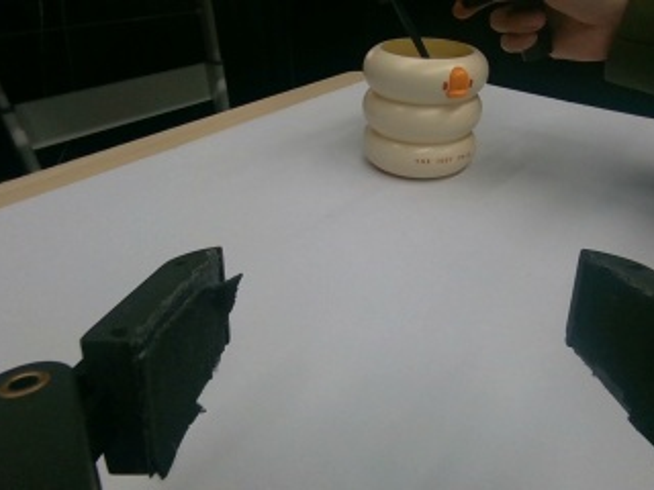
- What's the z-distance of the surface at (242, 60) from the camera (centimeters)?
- About 189.9 centimetres.
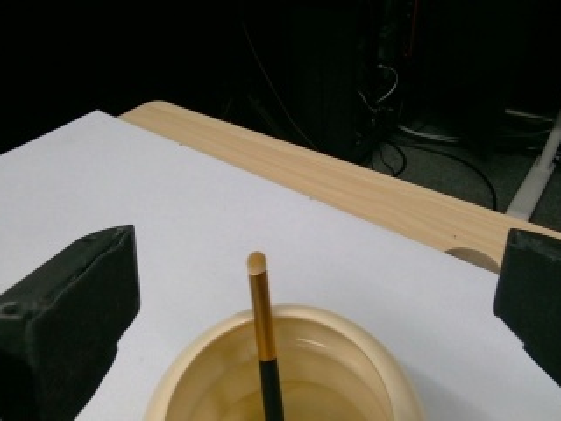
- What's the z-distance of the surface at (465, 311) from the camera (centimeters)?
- About 25.9 centimetres.
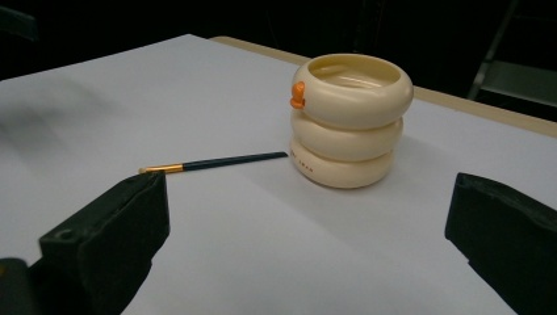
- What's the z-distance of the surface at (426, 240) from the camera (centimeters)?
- About 22.0 centimetres.
